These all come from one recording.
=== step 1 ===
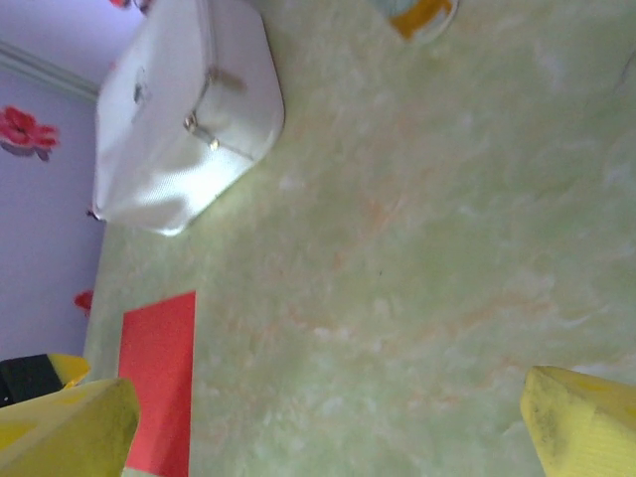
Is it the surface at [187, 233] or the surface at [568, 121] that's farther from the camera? I'd go with the surface at [187, 233].
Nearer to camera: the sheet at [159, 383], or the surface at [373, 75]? the surface at [373, 75]
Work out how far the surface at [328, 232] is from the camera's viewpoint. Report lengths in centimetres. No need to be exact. The camera is 33 centimetres from the surface at [328, 232].
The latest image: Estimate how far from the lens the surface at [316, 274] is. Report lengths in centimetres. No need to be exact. 33 centimetres from the camera.
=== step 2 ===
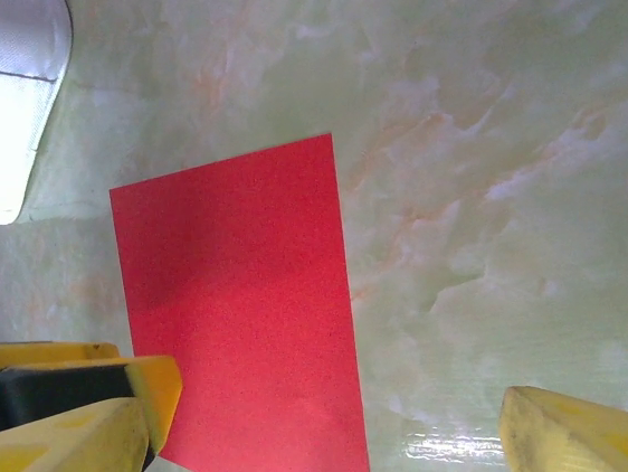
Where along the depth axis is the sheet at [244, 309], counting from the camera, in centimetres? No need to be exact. That's 24 centimetres.
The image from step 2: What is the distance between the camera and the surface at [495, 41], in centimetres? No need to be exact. Roughly 15 centimetres.
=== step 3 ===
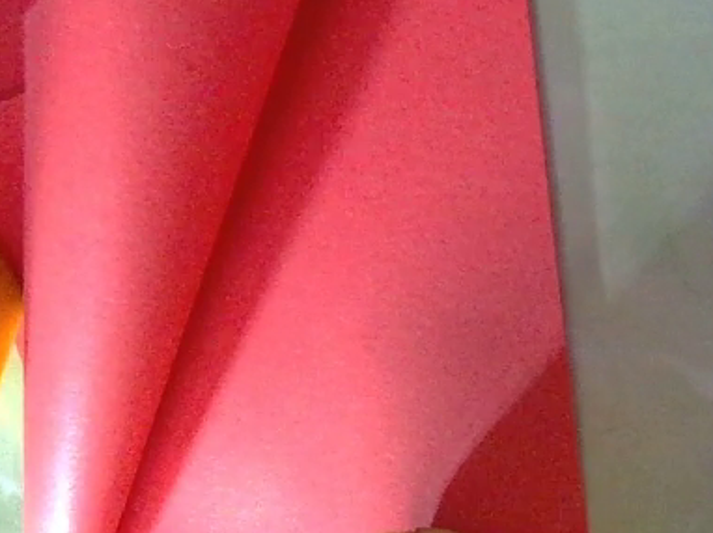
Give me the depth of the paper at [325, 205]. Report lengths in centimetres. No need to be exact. Depth: 8 centimetres.
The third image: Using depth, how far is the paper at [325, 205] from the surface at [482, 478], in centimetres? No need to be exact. The distance is about 4 centimetres.
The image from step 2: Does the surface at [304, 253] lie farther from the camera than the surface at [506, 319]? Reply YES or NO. YES.
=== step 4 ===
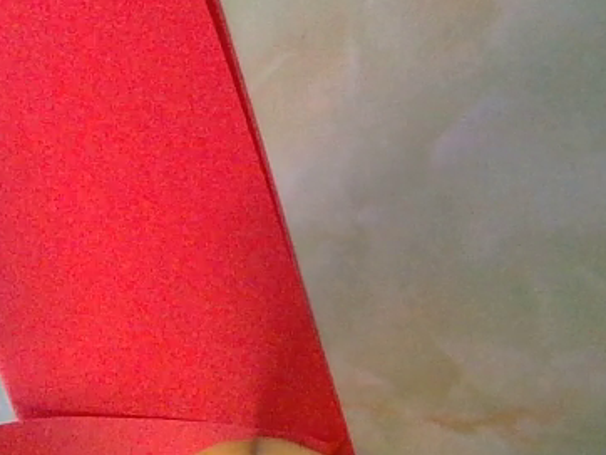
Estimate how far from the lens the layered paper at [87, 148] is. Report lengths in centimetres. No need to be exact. 10 centimetres from the camera.
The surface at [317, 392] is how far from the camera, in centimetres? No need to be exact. About 8 centimetres from the camera.
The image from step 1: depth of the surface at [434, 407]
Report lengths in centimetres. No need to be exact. 24 centimetres, roughly.
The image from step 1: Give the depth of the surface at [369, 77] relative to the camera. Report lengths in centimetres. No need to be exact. 33 centimetres or so.
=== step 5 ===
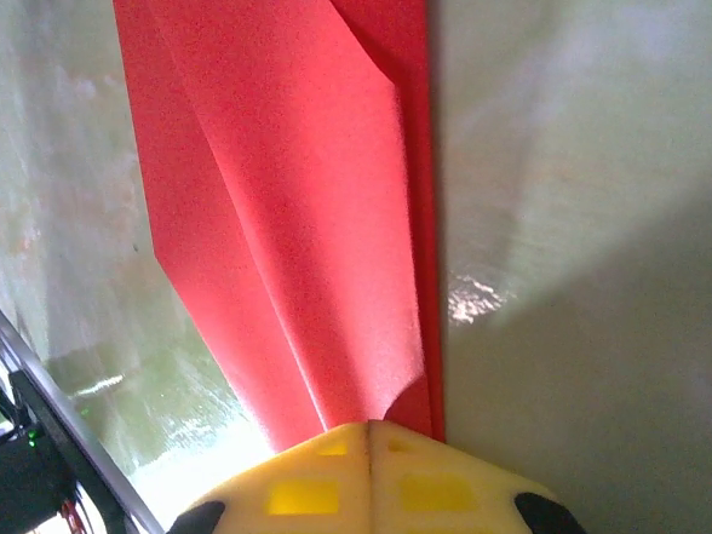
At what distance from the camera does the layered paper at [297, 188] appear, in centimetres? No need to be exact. Estimated at 9 centimetres.
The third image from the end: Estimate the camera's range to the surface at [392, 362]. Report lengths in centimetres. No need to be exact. The camera is 8 centimetres from the surface at [392, 362].
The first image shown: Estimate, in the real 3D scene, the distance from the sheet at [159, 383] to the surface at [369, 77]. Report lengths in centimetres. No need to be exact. The distance is about 41 centimetres.
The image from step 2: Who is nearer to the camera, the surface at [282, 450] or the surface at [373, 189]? The closer one is the surface at [373, 189].
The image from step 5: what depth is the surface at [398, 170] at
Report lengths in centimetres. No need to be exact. That's 7 centimetres.
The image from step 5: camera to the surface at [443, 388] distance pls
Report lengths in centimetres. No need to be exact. About 8 centimetres from the camera.
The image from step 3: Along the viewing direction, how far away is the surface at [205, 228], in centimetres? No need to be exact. Approximately 9 centimetres.
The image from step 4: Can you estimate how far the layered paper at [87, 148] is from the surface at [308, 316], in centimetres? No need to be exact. Estimated: 5 centimetres.
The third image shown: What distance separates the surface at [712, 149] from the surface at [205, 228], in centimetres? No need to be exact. My estimate is 5 centimetres.
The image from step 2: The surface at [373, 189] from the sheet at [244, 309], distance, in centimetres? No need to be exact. About 10 centimetres.
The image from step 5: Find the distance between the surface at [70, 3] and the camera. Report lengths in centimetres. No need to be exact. The depth is 14 centimetres.
